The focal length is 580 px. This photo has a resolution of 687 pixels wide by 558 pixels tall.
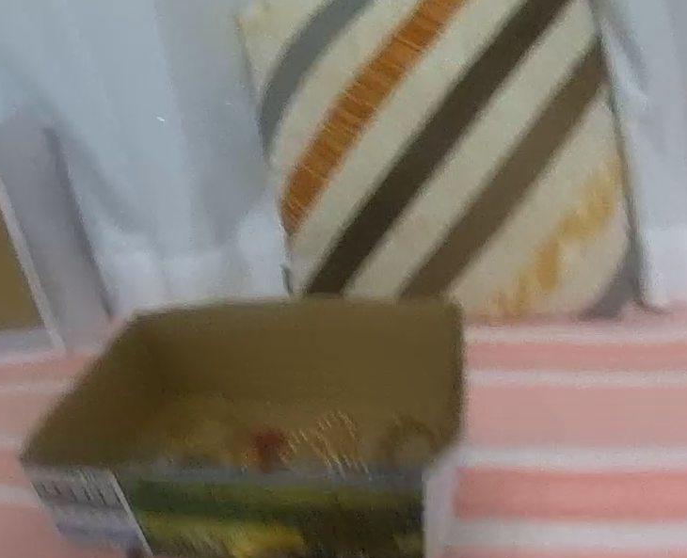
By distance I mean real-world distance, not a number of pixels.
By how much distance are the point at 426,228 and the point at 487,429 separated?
0.224 metres

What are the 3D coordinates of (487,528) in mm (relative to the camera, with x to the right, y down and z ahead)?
(97, 153, 340)

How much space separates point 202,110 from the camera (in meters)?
0.639

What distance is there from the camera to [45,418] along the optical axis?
1.239 ft

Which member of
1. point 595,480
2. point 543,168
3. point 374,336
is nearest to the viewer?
point 595,480

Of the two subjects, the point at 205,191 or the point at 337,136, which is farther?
the point at 205,191

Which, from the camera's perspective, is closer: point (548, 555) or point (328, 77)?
point (548, 555)

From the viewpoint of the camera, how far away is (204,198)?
2.172ft

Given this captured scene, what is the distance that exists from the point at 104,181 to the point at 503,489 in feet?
1.998

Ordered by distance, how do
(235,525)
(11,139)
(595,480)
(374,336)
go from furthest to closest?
(11,139) → (374,336) → (595,480) → (235,525)

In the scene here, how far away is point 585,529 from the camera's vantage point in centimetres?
32.7

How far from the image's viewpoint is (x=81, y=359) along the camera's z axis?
26.43 inches

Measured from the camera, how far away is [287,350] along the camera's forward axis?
19.16 inches

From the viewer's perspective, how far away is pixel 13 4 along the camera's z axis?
617mm

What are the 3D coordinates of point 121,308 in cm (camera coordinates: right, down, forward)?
(-31.0, 3.3, 77.5)

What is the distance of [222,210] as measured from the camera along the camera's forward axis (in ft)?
2.221

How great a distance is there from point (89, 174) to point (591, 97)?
61.1cm

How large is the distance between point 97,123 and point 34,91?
10.9 cm

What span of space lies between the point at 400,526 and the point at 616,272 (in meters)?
0.421

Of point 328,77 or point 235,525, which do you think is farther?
point 328,77

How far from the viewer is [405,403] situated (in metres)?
0.478

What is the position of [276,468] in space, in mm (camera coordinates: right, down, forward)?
(-50, 141, 415)

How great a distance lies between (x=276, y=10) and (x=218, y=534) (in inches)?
21.43
